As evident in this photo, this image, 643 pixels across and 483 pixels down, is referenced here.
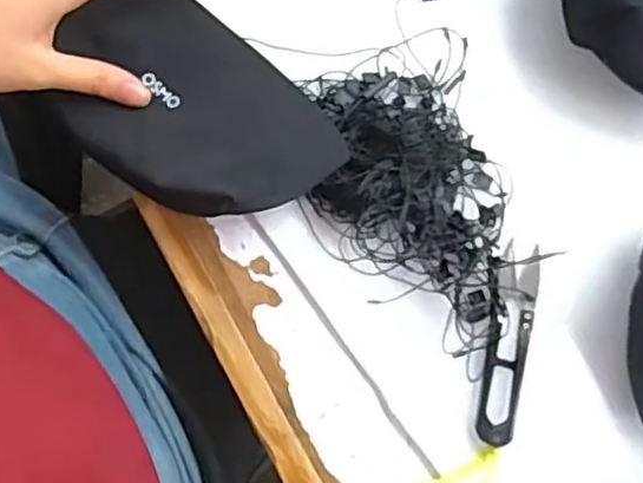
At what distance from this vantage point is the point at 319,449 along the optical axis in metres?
0.41

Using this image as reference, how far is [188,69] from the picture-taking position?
0.39m

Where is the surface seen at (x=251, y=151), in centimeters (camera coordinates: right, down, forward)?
(-3.6, -4.6, 37.3)

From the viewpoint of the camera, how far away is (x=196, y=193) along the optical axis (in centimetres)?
36.8

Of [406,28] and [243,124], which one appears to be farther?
[406,28]

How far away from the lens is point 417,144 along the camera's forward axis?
15.88 inches

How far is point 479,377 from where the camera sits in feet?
1.34

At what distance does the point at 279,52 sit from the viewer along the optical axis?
0.41m

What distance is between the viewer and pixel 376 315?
411 millimetres

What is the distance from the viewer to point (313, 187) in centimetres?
40.0

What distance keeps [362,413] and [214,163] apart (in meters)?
0.15

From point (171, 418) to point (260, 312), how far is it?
0.320 ft

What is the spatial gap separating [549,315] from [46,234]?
0.29 m

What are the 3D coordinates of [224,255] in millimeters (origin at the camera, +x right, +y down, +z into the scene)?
(-54, 7, 411)

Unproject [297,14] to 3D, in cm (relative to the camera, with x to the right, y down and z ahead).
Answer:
(-1.4, -13.1, 41.6)

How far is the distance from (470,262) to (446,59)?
11.5cm

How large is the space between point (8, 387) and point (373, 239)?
190 mm

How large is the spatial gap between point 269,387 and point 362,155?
133 millimetres

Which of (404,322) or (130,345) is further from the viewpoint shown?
(130,345)

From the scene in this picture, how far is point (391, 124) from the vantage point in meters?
0.41

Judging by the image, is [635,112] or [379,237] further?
[635,112]
